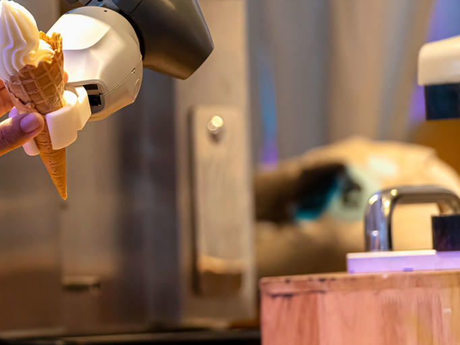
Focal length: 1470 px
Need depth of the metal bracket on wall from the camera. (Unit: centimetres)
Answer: 228
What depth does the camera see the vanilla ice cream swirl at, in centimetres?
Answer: 133
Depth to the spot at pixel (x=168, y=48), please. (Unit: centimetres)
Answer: 143
